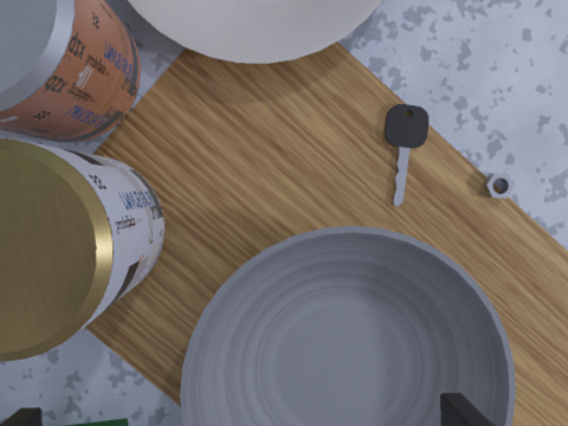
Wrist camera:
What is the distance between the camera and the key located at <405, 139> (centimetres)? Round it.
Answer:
Approx. 29 cm
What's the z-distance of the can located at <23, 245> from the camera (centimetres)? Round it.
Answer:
Approx. 18 cm
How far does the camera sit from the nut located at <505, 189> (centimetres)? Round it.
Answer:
Approx. 29 cm
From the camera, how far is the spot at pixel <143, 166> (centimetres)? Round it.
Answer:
Approx. 29 cm
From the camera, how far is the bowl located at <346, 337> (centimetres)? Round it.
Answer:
Approx. 29 cm
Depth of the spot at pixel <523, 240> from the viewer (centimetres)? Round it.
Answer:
Approx. 30 cm
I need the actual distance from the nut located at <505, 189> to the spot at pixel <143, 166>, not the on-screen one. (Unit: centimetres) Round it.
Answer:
Approx. 19 cm
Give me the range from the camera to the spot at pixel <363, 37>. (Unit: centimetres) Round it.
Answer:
Approx. 29 cm
